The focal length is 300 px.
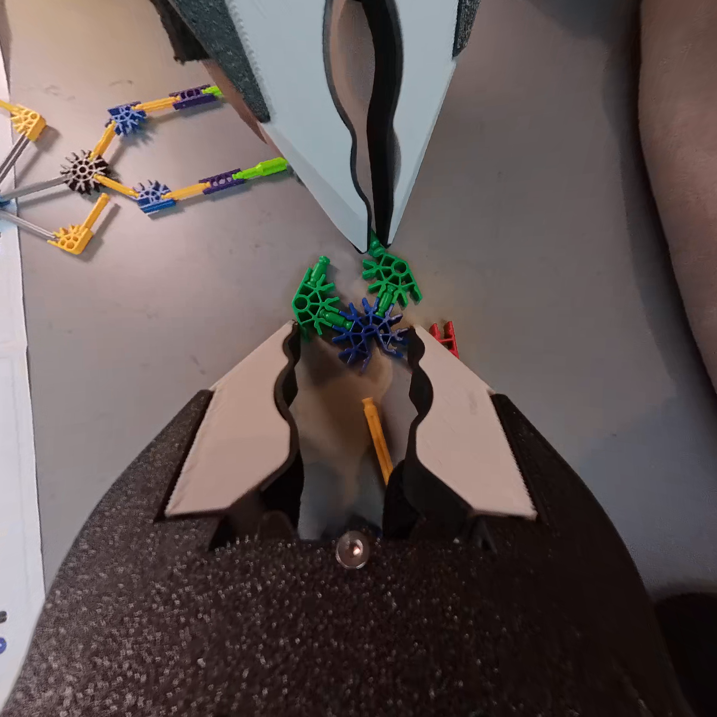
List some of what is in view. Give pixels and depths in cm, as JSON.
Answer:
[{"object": "half-built rod-and-connector model", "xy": [87, 172], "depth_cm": 15.6}]

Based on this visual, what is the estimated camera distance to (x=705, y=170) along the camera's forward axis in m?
0.134

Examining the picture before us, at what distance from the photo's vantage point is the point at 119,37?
0.175m

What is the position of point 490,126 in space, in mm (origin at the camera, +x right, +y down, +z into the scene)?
(77, -135, 175)

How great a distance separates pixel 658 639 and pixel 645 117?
234mm

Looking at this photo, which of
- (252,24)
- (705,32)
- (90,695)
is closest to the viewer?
(90,695)

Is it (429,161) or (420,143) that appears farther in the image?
(429,161)

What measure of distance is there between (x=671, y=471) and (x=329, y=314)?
0.611 ft

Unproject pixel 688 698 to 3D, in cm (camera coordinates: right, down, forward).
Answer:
(13.1, 13.5, 12.0)

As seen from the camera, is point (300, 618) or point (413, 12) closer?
point (300, 618)

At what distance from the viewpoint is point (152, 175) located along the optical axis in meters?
0.164

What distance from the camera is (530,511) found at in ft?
0.204

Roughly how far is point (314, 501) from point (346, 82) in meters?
0.214

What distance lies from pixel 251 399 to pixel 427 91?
4.40 inches

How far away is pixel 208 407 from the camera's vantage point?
87 mm

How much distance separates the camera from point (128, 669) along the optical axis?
0.130ft

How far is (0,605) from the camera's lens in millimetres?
131

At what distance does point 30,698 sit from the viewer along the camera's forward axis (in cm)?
4.0
